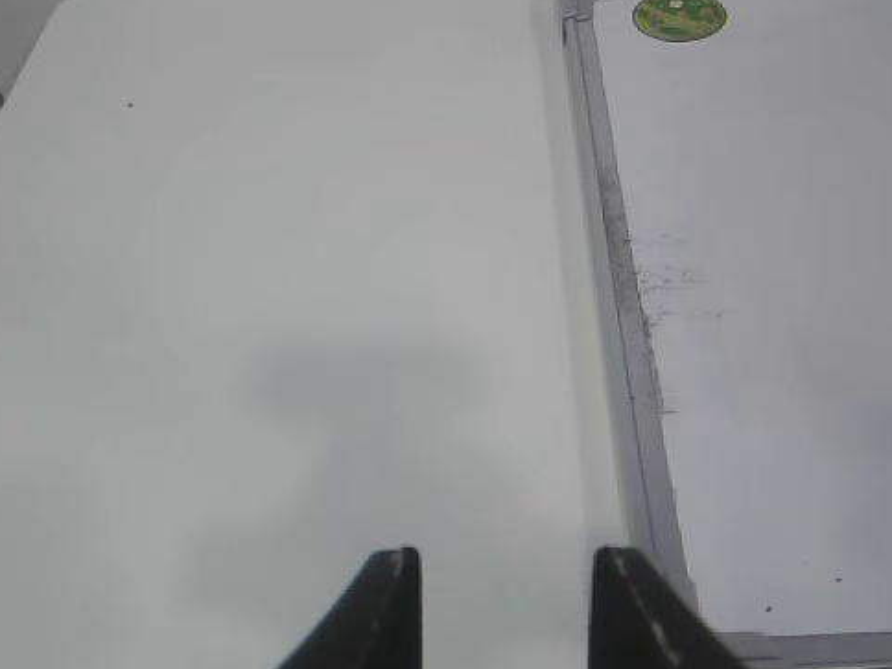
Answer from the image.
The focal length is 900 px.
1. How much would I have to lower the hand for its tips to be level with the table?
approx. 0.193 m
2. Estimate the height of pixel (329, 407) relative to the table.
approx. 0.000 m
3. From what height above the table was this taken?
approx. 0.309 m
